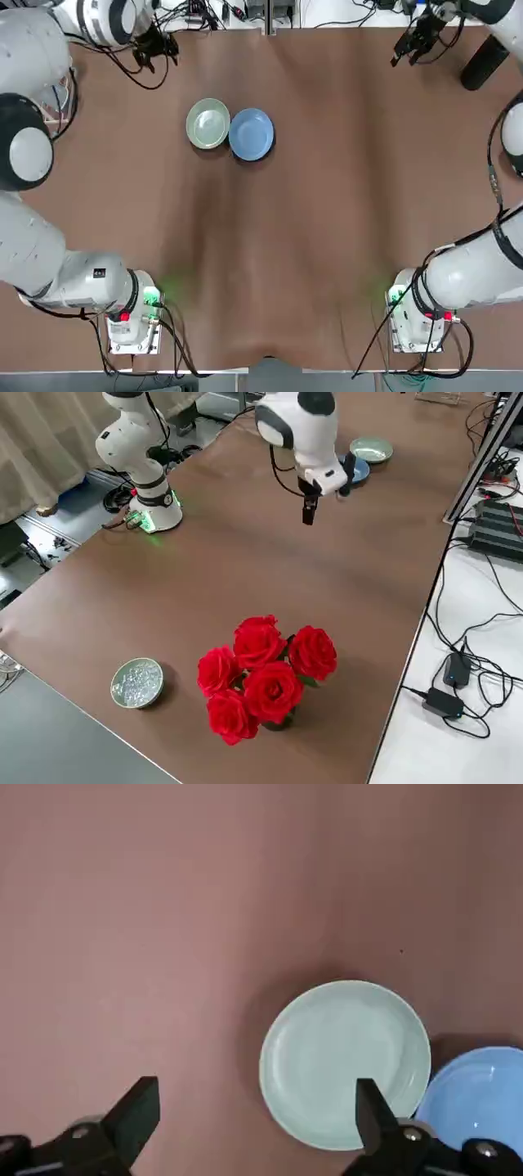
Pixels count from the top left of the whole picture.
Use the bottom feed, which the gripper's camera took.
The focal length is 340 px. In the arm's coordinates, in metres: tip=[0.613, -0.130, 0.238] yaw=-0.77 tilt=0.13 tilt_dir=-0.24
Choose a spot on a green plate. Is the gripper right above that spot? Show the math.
Green plate: pixel (344, 1060)
Going straight down, the gripper lands at: (250, 1005)
Offset right in the picture: about 0.109 m
Offset up in the picture: about -0.068 m
Picture right, in the arm's axes = (cos(yaw), sin(yaw)) = (cos(-0.77), sin(-0.77)) = (0.718, -0.696)
Picture up, in the arm's axes = (-sin(yaw), cos(yaw)) = (0.696, 0.718)
Move = offset right * picture right + offset up * picture up = 0.109 * (0.718, -0.696) + (-0.068) * (0.696, 0.718) = (0.031, -0.125) m
New position = tip + move = (0.613, -0.130) + (0.031, -0.125) = (0.644, -0.255) m
Length of the move = sqrt(0.031^2 + (-0.125)^2) = 0.129 m
Lined up (within 0.02 m)? 0.129 >= 0.02, so no
